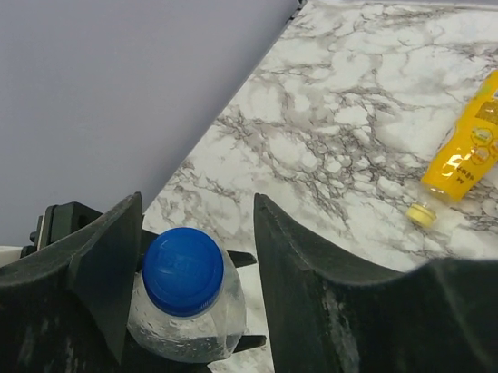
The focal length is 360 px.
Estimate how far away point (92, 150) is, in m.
0.664
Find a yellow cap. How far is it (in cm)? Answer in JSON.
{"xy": [422, 216], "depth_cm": 43.7}
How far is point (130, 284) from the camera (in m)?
0.126
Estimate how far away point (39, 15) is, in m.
0.533
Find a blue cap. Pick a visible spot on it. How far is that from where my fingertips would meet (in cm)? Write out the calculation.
Where the fingertips would meet: at (196, 204), depth: about 14.9 cm
Blue cap: at (182, 261), depth: about 12.8 cm
Forward = object depth - fingertip depth = 12.8 - 14.9 = -2.1 cm
Right of the fingertips: about -0.4 cm
Down from the fingertips: about 1.8 cm
Distance = sqrt(forward^2 + right^2 + down^2) = sqrt((-2.1)^2 + (-0.4)^2 + 1.8^2) = 2.8 cm
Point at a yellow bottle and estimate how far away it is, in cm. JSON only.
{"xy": [460, 163], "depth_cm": 42.3}
